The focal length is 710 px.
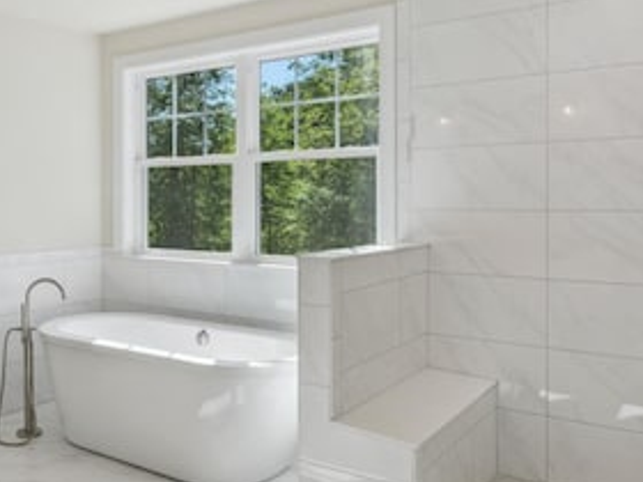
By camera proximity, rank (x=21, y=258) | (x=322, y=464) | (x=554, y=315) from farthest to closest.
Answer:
(x=21, y=258)
(x=554, y=315)
(x=322, y=464)

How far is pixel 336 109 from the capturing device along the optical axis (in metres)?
3.96

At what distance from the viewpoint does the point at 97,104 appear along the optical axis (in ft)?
15.2

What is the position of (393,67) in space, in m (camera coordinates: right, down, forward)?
(0.34, -0.87, 3.68)

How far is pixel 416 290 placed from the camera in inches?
139

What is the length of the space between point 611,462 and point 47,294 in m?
3.09

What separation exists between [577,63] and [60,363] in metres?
2.77

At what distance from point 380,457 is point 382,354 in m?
0.62

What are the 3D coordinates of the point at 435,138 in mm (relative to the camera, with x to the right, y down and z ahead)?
(517, -495, 3598)

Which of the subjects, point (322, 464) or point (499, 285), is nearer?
point (322, 464)

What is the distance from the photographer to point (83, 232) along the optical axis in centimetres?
455

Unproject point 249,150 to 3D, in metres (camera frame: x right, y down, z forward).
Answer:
(-0.44, -0.54, 4.19)

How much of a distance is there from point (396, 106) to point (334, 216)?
2.24ft

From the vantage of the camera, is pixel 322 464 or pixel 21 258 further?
pixel 21 258

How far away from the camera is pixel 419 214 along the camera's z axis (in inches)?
144

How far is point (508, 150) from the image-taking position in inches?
135

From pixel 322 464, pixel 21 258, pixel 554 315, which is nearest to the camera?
pixel 322 464

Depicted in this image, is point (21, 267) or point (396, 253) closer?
point (396, 253)

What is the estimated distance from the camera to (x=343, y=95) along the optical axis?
394cm

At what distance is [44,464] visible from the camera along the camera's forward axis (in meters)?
3.34

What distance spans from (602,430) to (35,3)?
3503 millimetres

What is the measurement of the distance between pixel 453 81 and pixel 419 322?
1.15m

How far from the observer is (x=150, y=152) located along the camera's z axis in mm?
4654
